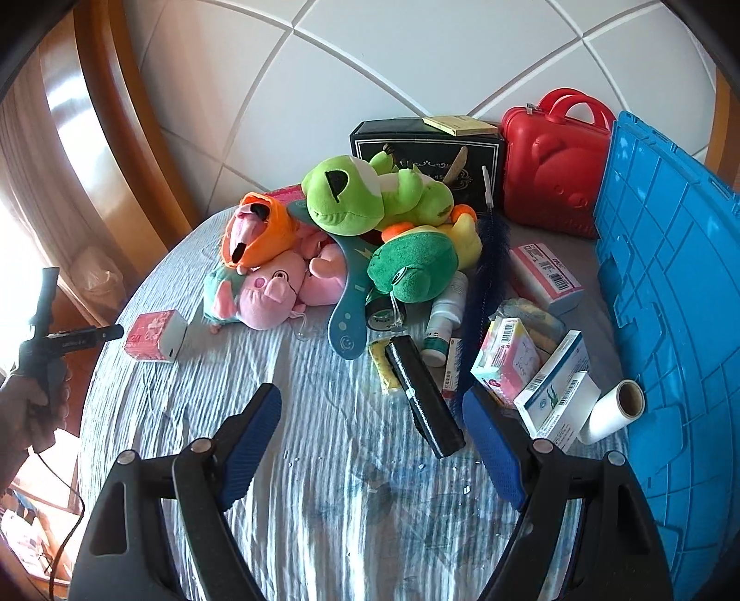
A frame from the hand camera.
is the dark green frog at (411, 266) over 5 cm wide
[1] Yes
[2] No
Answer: 1
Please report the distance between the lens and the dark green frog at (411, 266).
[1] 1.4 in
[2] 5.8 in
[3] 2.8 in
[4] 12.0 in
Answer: 4
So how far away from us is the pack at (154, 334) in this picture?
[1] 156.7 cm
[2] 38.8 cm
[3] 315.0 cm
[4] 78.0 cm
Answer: 2
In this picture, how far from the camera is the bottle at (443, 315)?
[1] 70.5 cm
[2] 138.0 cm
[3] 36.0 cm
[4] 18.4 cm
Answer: 3
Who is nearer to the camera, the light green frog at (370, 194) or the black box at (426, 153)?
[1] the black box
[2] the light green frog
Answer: 2
